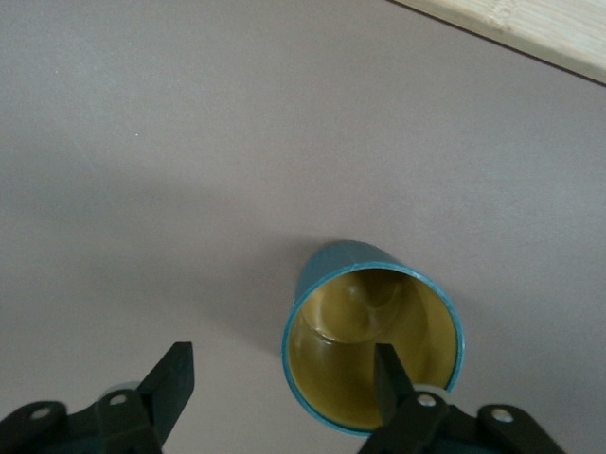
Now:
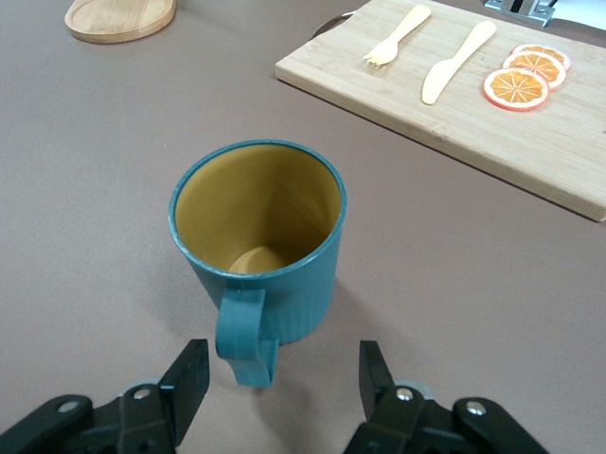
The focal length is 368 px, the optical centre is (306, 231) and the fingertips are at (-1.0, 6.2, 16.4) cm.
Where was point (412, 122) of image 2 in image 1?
[461, 9]
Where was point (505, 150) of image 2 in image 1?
[588, 35]
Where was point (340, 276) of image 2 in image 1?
[403, 262]
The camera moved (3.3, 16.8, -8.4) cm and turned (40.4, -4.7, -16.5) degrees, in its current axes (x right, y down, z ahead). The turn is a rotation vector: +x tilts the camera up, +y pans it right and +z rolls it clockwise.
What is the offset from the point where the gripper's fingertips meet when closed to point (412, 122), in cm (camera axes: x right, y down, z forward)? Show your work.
Same point in image 1: (461, 9)
Lens distortion: small
With the camera's turn undone = (461, 9) rotated by (-40.4, 4.7, 16.5) degrees = (497, 338)
Shift in y = 338 − 122 = 216 px
Pixels from centre = 338 − 231 = 107 px
Depth = (focal length × move down − pixels from centre × move ahead) / shift = (368 × 16.8 − 107 × (-8.4)) / 216 = (6182.4 − (-898.8)) / 216 = 7081.2 / 216 = 32.8 cm
Right of the camera = (x − centre x) × depth / focal length = (412 − 306) × 32.8 / 368 = 9.4 cm
Down from the camera = (y − centre y) × depth / focal length = (122 − 231) × 32.8 / 368 = -9.7 cm
From the fingertips = (right, down, depth) − fingertips = (9.4, -9.7, 32.8) − (-1.0, 6.2, 16.4) = (10.4, -15.9, 16.4) cm
Between the fingers? no
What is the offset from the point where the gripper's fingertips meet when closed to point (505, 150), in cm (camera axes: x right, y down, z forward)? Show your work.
Same point in image 1: (588, 35)
Lens distortion: small
With the camera's turn undone = (588, 35) rotated by (-40.4, 4.7, 16.5) degrees = (636, 400)
Shift in y = 400 − 150 = 250 px
Pixels from centre = 400 − 231 = 169 px
Depth = (focal length × move down − pixels from centre × move ahead) / shift = (368 × 16.8 − 169 × (-8.4)) / 250 = (6182.4 − (-1419.6)) / 250 = 7602 / 250 = 30.4 cm
Right of the camera ≈ 16.6 cm
Down from the camera ≈ -6.7 cm
From the fingertips = (right, down, depth) − fingertips = (16.6, -6.7, 30.4) − (-1.0, 6.2, 16.4) = (17.6, -12.9, 14.0) cm
Between the fingers? no
